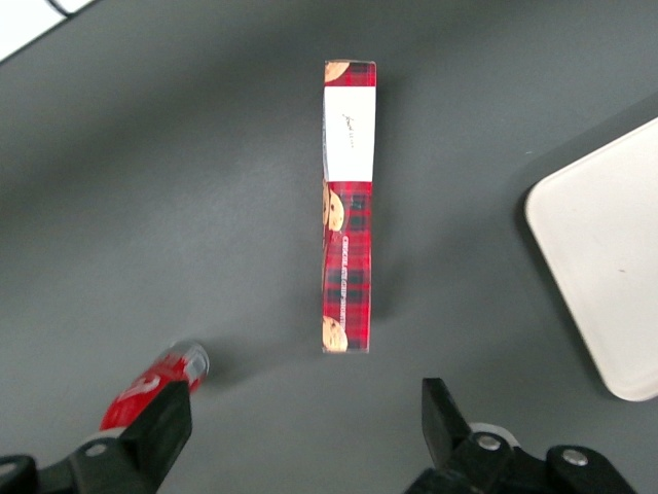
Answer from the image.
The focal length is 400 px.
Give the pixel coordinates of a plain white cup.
Not in the image
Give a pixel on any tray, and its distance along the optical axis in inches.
(x=607, y=268), 16.1 inches
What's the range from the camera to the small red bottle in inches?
13.6 inches
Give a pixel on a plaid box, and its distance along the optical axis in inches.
(x=346, y=207), 12.5 inches
